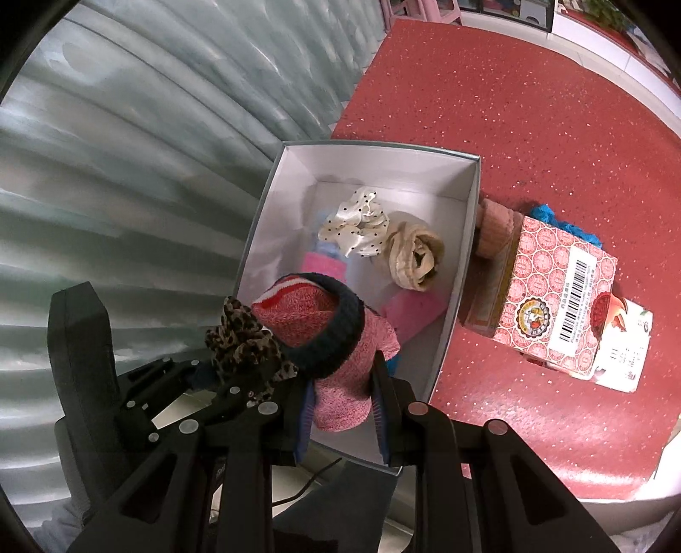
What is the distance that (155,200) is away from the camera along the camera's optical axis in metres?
0.429

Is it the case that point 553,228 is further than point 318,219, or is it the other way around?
point 318,219

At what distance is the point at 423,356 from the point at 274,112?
29.21 inches

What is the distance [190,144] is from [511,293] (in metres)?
0.629

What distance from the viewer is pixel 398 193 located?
0.299 meters

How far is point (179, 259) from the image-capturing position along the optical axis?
55.8cm

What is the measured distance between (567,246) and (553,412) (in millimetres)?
222

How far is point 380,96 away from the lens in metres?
0.319

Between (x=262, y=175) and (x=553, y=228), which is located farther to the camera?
(x=262, y=175)

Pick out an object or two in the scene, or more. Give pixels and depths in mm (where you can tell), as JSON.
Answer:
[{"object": "red table", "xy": [532, 106], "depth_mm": 237}, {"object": "red patterned carton", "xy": [553, 294], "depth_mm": 111}, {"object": "dark cuff", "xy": [336, 340], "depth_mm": 94}, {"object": "pink roll", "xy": [494, 230], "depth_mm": 215}, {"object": "box", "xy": [460, 238]}]

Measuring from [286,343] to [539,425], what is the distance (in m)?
0.301

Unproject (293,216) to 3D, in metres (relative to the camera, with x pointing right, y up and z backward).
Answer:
(-0.066, 0.096, -0.334)

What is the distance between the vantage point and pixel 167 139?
38.5 centimetres

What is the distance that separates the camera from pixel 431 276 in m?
0.251

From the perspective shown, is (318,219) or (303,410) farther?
(318,219)

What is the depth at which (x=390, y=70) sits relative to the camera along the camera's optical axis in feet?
1.027

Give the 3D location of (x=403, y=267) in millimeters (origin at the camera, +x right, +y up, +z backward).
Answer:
(57, 21, -244)

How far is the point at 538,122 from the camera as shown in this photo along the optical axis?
0.235 metres
